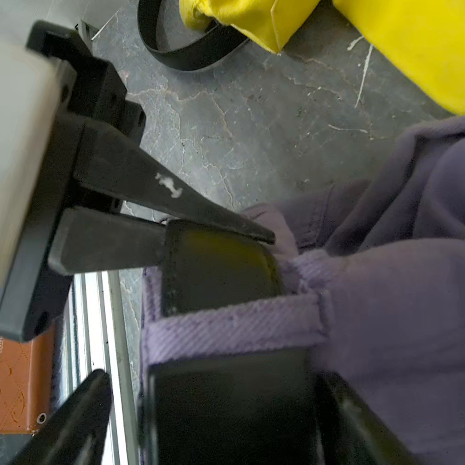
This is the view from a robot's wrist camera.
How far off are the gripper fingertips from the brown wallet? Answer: 0.361 m.
